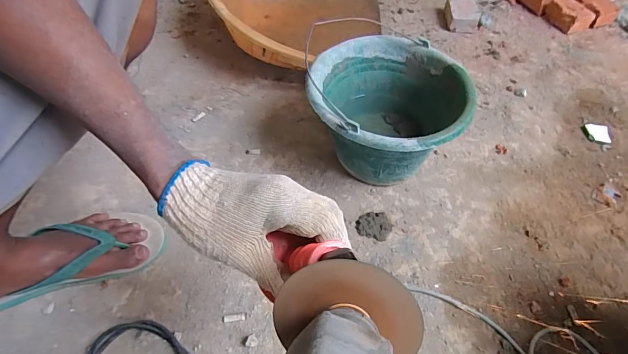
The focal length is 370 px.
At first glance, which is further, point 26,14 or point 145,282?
point 145,282

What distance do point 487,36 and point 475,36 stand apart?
30 mm

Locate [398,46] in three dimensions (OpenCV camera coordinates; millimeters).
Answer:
(150, -229, 653)

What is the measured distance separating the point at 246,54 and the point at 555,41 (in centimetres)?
76.9

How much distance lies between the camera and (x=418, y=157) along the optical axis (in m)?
0.59

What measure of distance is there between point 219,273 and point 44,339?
23.1 centimetres

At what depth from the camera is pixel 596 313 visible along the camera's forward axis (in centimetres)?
53.3

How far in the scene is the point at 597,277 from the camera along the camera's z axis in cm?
57.3

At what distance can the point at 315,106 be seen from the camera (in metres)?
0.56

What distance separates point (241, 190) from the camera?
0.943ft

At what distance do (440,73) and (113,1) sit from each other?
0.48 m

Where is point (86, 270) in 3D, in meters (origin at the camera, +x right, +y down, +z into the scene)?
(-0.313, 0.130, 0.534)

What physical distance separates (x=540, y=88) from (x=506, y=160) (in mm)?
246

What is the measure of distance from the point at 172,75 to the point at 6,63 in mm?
549

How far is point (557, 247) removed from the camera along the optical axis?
1.975ft

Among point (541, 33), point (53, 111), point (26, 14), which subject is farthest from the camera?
point (541, 33)

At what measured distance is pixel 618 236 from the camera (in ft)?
2.01

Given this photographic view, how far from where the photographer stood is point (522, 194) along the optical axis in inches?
26.35

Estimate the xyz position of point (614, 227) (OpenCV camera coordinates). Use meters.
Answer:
(0.537, 0.091, 0.621)

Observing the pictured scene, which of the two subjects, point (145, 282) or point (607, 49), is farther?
point (607, 49)

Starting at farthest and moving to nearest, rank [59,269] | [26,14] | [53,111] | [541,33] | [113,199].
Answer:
1. [541,33]
2. [113,199]
3. [59,269]
4. [53,111]
5. [26,14]

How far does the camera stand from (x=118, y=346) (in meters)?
0.51
